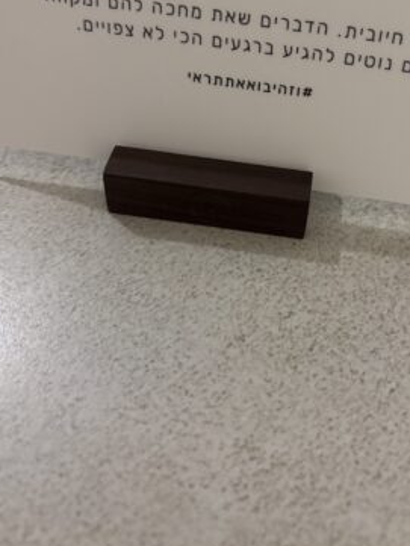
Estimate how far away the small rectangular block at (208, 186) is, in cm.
16.1
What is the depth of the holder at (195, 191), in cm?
16.1
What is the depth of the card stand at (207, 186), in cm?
16.1
